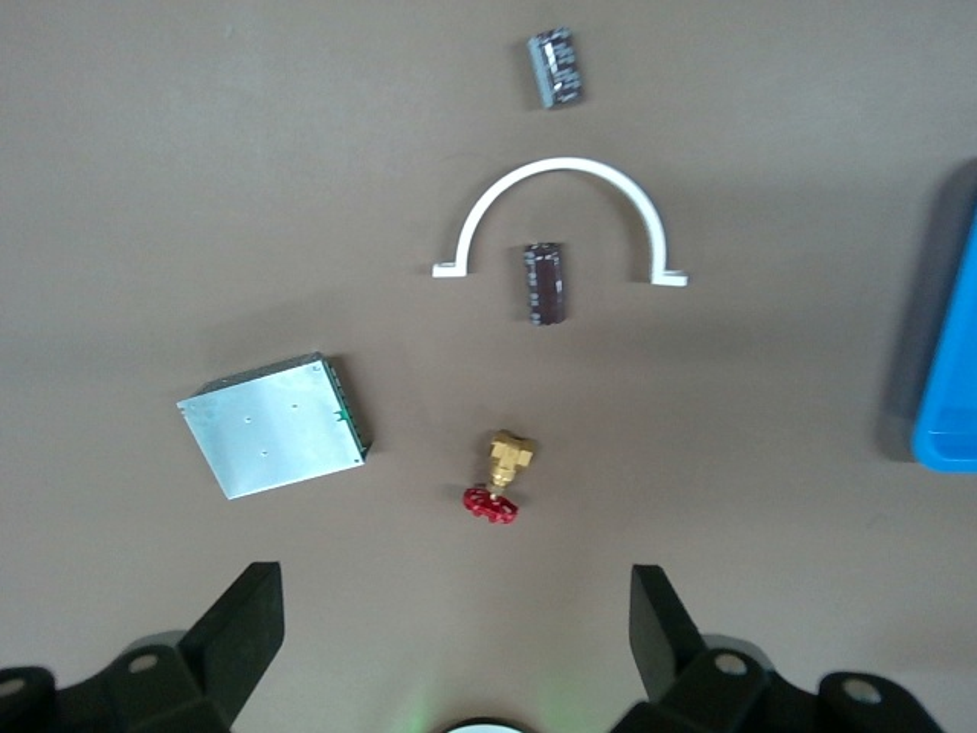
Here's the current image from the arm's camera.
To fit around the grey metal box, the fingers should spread 13.3 centimeters.
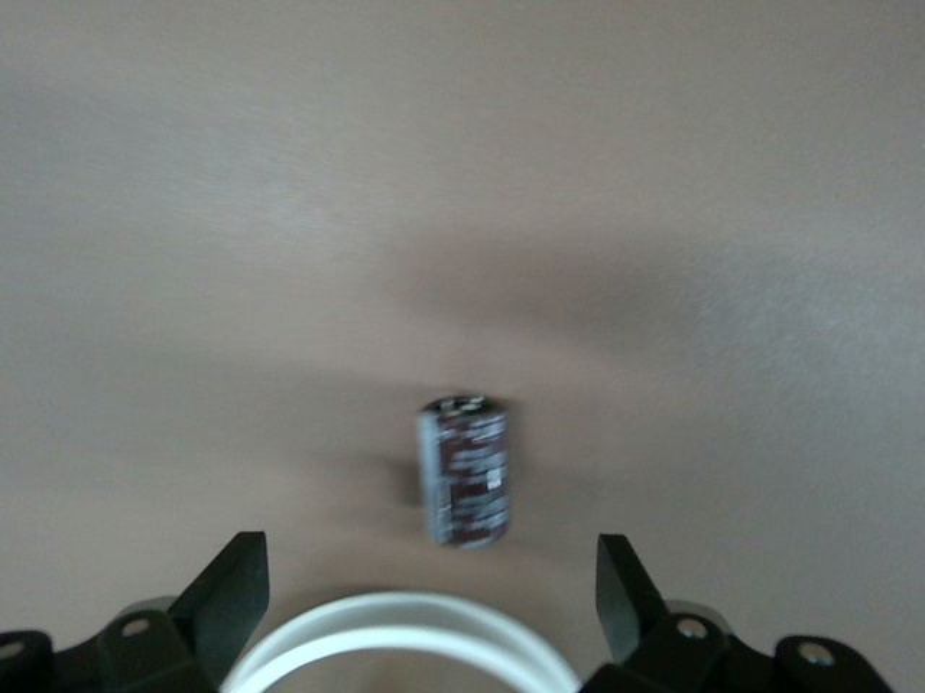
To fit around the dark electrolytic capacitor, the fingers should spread 2.9 centimeters.
